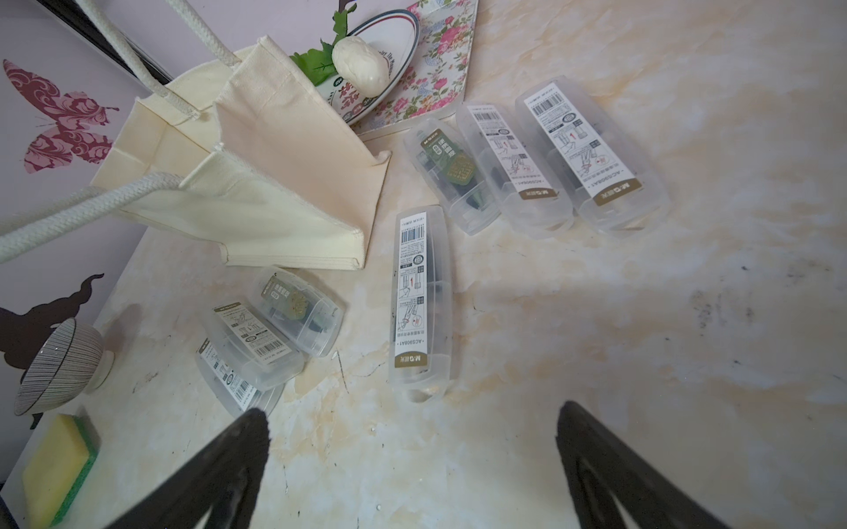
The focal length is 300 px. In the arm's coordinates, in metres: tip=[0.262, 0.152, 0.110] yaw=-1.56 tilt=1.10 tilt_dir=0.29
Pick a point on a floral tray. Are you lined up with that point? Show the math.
Floral tray: at (428, 92)
Spot straight below the gripper: (499, 438)
Error right in the picture ≈ -0.026 m
Error up in the picture ≈ 0.312 m
Picture right, in the arm's axes = (cos(yaw), sin(yaw)) = (cos(-1.56), sin(-1.56)) = (0.011, -1.000)
Picture up, in the arm's axes = (-sin(yaw), cos(yaw)) = (1.000, 0.011)
Move = error right × picture right + error up × picture up = -0.026 × (0.011, -1.000) + 0.312 × (1.000, 0.011) = (0.312, 0.029) m
Goal = tip + move = (0.262, 0.152) + (0.312, 0.029) = (0.574, 0.181) m
Distance to move = √(0.312² + 0.029²) = 0.313 m
Lined up (within 0.02 m)? 0.313 ≥ 0.02, so no
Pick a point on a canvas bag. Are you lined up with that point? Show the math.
Canvas bag: at (280, 177)
Spot straight below the gripper: (499, 438)
Error right in the picture ≈ -0.105 m
Error up in the picture ≈ 0.149 m
Picture right, in the arm's axes = (cos(yaw), sin(yaw)) = (cos(-1.56), sin(-1.56)) = (0.011, -1.000)
Picture up, in the arm's axes = (-sin(yaw), cos(yaw)) = (1.000, 0.011)
Move = error right × picture right + error up × picture up = -0.105 × (0.011, -1.000) + 0.149 × (1.000, 0.011) = (0.148, 0.107) m
Goal = tip + move = (0.262, 0.152) + (0.148, 0.107) = (0.410, 0.259) m
Distance to move = √(0.148² + 0.107²) = 0.183 m
Lined up (within 0.02 m)? 0.183 ≥ 0.02, so no
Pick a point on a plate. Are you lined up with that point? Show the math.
Plate: at (389, 31)
Spot straight below the gripper: (499, 438)
Error right in the picture ≈ -0.066 m
Error up in the picture ≈ 0.439 m
Picture right, in the arm's axes = (cos(yaw), sin(yaw)) = (cos(-1.56), sin(-1.56)) = (0.011, -1.000)
Picture up, in the arm's axes = (-sin(yaw), cos(yaw)) = (1.000, 0.011)
Move = error right × picture right + error up × picture up = -0.066 × (0.011, -1.000) + 0.439 × (1.000, 0.011) = (0.438, 0.071) m
Goal = tip + move = (0.262, 0.152) + (0.438, 0.071) = (0.700, 0.223) m
Distance to move = √(0.438² + 0.071²) = 0.444 m
Lined up (within 0.02 m)? 0.444 ≥ 0.02, so no
